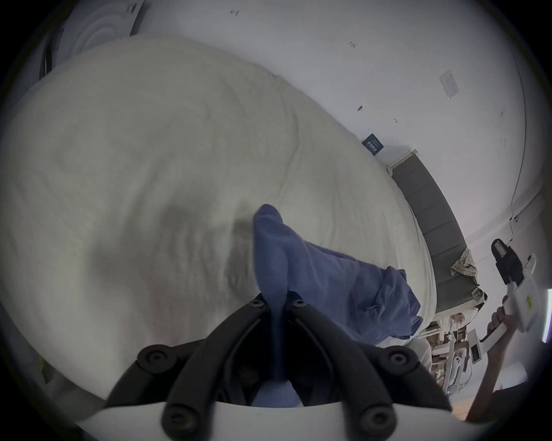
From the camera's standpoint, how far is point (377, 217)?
0.456 meters

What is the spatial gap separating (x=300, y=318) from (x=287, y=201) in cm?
19.1

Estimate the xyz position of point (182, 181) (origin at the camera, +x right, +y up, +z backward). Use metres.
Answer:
(-0.107, 0.046, -0.164)

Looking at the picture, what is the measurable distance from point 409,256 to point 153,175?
32.82 inches

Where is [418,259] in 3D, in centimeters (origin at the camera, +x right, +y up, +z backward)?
(72.4, -19.8, -61.1)

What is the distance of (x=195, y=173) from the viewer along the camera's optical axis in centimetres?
17.7

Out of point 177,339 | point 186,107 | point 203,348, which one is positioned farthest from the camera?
point 186,107

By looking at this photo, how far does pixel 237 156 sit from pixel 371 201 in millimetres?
445

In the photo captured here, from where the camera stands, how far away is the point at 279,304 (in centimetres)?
9.4

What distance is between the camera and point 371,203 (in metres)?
0.473

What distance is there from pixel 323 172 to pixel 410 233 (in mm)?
692

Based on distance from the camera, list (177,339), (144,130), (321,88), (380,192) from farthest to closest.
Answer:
1. (321,88)
2. (380,192)
3. (144,130)
4. (177,339)

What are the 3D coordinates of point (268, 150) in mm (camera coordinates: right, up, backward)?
(-13, 124, -270)

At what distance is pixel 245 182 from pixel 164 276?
0.152 meters

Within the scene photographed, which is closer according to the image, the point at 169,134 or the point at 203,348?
the point at 203,348

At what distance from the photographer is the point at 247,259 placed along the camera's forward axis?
0.581 ft

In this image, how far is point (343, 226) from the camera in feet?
1.026

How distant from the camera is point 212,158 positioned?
199 millimetres

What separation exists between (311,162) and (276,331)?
32.7 cm

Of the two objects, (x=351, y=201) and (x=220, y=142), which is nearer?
(x=220, y=142)

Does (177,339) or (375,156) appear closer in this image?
(177,339)

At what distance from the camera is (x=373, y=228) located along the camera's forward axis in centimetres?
40.7

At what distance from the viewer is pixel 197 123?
20.5cm
